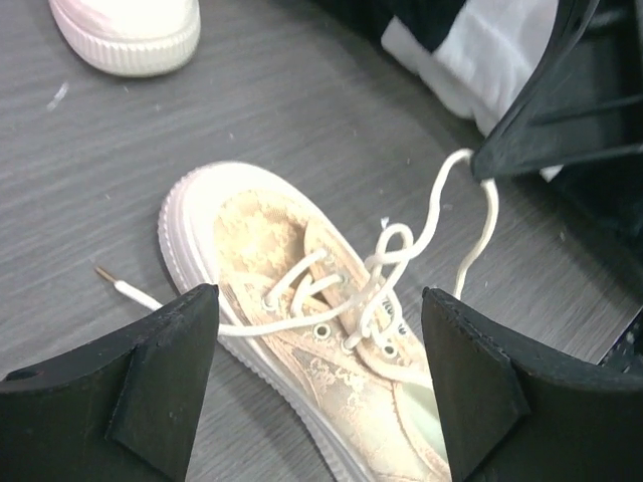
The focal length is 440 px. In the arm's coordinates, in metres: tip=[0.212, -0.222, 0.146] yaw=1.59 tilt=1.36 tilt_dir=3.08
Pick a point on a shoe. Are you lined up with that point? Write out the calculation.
Shoe: at (133, 37)
Spot straight below the gripper: (263, 350)
Error right in the image: about -0.098 m
Error up in the image: about 0.189 m
Image right, in the arm's axes = (cos(yaw), sin(yaw)) = (cos(1.59), sin(1.59)) = (-0.019, 1.000)
Image up, in the arm's axes = (-sin(yaw), cos(yaw)) = (-1.000, -0.019)
Move = error right * image right + error up * image up = -0.098 * (-0.019, 1.000) + 0.189 * (-1.000, -0.019) = (-0.187, -0.102) m
New position = tip + move = (0.212, -0.222) + (-0.187, -0.102) = (0.025, -0.324) m
Length of the move = sqrt((-0.187)^2 + (-0.102)^2) = 0.213 m
Lined up (within 0.02 m)? 0.213 >= 0.02, so no
